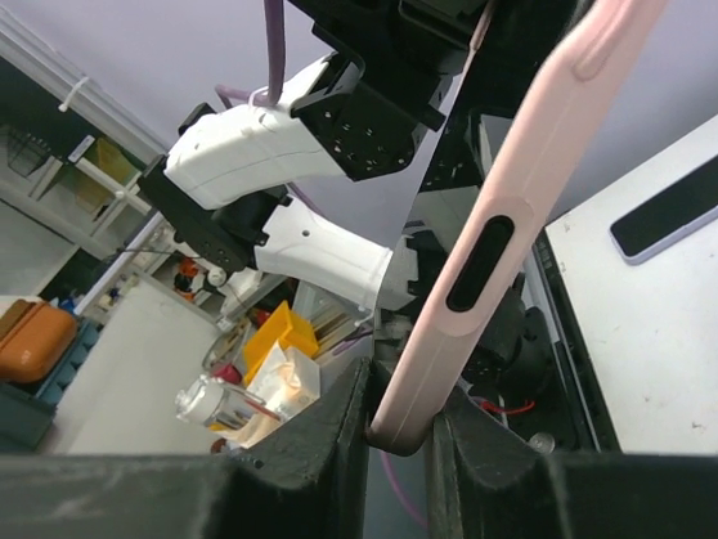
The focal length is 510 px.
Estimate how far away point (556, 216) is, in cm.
74.5
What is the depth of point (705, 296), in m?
0.474
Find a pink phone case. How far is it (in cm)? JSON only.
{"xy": [570, 95], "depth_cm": 7.0}
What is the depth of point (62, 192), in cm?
265.5
